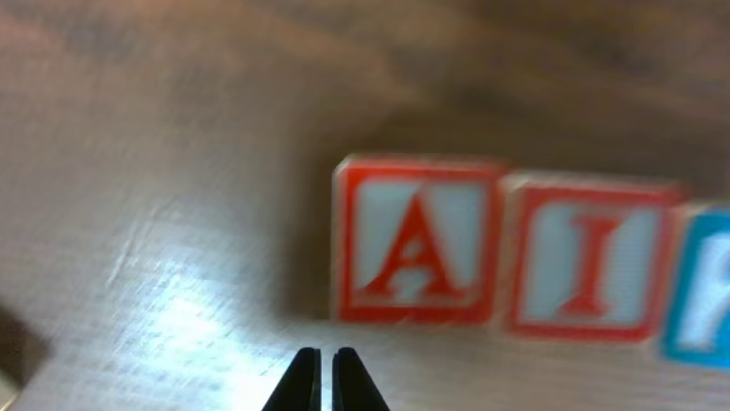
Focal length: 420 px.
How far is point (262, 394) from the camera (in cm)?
11.4
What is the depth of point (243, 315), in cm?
11.0
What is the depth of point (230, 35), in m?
0.10
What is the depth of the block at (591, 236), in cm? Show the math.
True size ~ 3.0 cm
Edges: (585, 340), (595, 177)
Size in pixels = sqrt((595 - 585)**2 + (340 - 177)**2) = 163 px
Depth = focal length * true size / size in pixels = 420 * 3.0 / 163 = 7.7 cm
